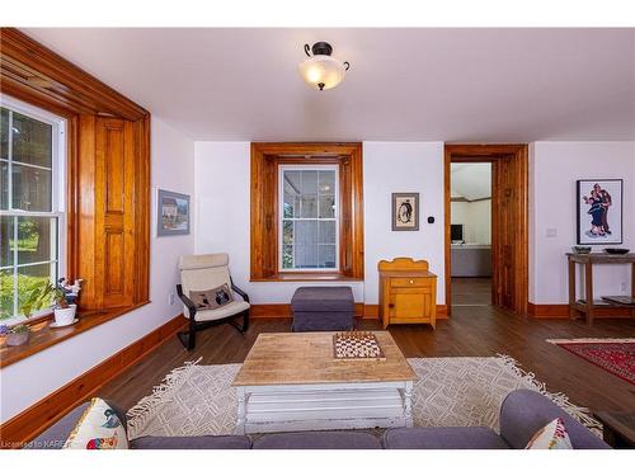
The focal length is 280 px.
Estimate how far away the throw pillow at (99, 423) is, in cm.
82.8
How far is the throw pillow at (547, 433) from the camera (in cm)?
75.2
